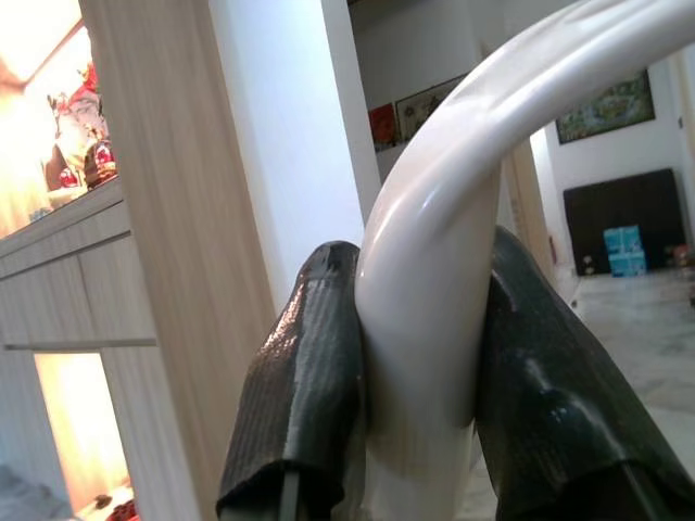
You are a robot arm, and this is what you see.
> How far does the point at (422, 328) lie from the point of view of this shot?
roughly 64 mm
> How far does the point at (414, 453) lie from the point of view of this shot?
roughly 76 mm
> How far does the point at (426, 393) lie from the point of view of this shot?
roughly 70 mm
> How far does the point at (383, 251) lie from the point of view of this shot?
roughly 61 mm
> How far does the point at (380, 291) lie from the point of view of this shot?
roughly 63 mm
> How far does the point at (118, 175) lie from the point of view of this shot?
roughly 1100 mm
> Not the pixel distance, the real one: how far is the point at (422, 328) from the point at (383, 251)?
roughly 13 mm
